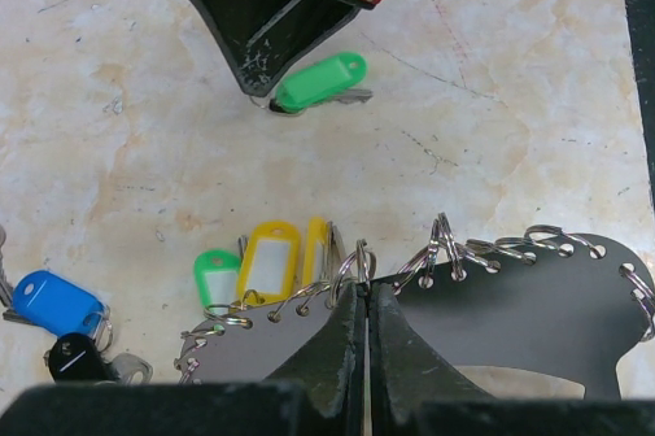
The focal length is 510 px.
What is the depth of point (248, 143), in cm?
25.3
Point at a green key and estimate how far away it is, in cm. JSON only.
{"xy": [339, 73], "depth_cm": 25.6}
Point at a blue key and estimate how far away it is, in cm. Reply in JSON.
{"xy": [47, 300], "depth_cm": 22.9}
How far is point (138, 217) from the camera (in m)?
0.245
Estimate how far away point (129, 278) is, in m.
0.233
